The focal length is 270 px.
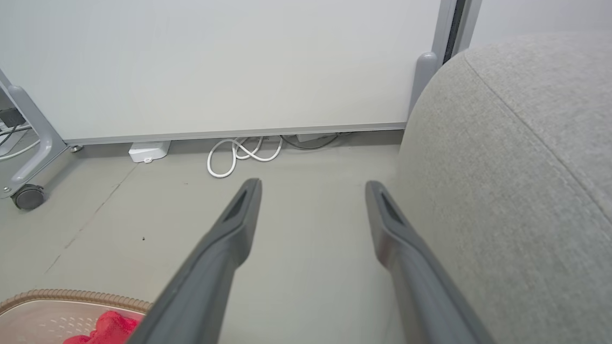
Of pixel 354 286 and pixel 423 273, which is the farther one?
pixel 354 286

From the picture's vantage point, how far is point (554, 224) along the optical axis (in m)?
0.12

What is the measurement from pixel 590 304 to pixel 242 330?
409 mm

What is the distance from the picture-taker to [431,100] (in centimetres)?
27.7

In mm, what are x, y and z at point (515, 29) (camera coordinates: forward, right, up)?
(479, 400, 275)

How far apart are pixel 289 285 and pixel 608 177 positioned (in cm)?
41.6

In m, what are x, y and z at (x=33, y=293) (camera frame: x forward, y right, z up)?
(0.297, -0.318, -0.141)

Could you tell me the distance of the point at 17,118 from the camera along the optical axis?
96.8cm

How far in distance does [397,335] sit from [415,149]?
0.890ft

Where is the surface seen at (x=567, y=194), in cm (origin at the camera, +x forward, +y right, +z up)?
(12.0, 12.8, -1.1)

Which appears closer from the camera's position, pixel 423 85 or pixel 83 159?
pixel 423 85

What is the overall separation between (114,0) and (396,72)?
564mm

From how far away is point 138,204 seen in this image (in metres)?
0.62

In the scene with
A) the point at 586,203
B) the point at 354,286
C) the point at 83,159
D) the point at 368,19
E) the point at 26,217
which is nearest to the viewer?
the point at 586,203

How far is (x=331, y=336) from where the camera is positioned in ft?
1.24

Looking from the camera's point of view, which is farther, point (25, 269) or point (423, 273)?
point (25, 269)

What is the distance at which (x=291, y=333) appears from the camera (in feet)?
1.26

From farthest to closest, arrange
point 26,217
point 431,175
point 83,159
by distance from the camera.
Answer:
point 83,159
point 26,217
point 431,175

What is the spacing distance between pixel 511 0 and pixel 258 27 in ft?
1.54

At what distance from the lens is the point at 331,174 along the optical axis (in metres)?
0.64

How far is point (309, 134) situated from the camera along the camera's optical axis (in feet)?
2.41

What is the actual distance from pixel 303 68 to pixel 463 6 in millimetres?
320

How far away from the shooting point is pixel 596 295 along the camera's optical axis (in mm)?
94
